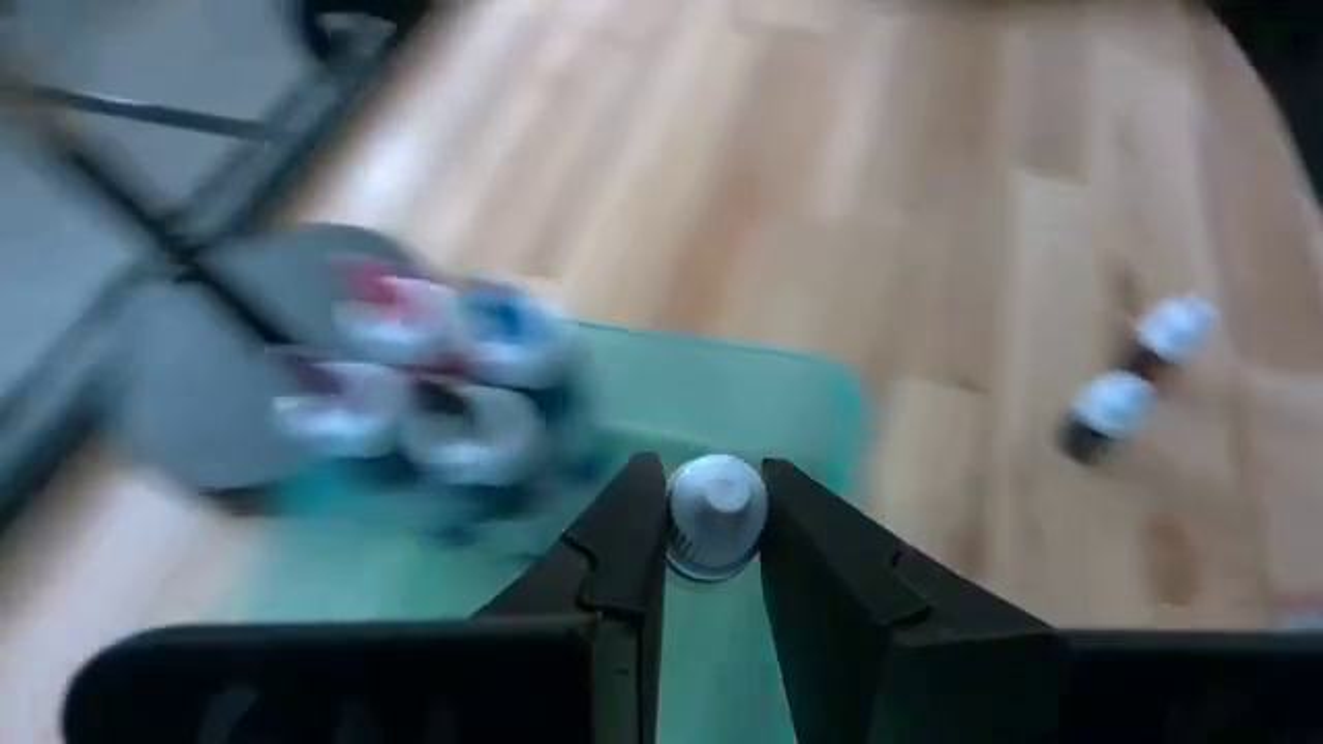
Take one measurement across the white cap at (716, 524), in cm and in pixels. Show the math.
Actual size ~ 1.9 cm
Endpoints: (715, 582), (719, 454)
Apparent size = sqrt((719 - 715)**2 + (582 - 454)**2) = 128 px
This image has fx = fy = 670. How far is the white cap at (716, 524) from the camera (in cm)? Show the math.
Distance from the camera = focal length * actual size / apparent size = 670 * 1.9 / 128 = 9.9 cm
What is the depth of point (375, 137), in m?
0.434
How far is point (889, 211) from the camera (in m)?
0.354
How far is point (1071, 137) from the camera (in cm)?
37.0
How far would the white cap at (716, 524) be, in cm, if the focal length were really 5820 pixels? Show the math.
Distance from the camera = focal length * actual size / apparent size = 5820 * 1.9 / 128 = 86.4 cm
